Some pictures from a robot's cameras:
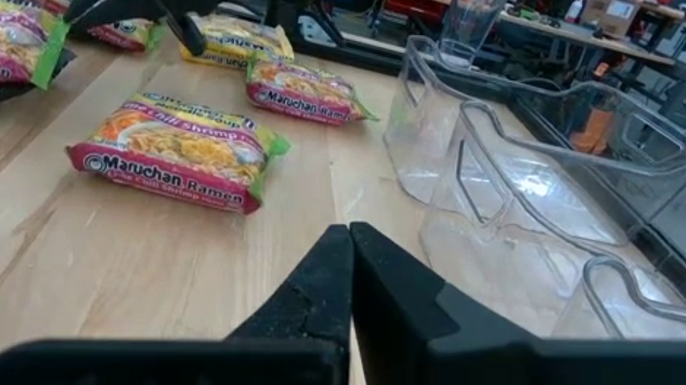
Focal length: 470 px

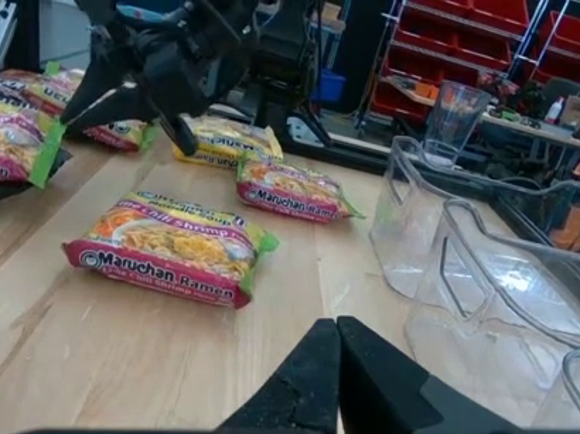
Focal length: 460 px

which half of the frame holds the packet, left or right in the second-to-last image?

Left

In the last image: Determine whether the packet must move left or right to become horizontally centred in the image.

Right

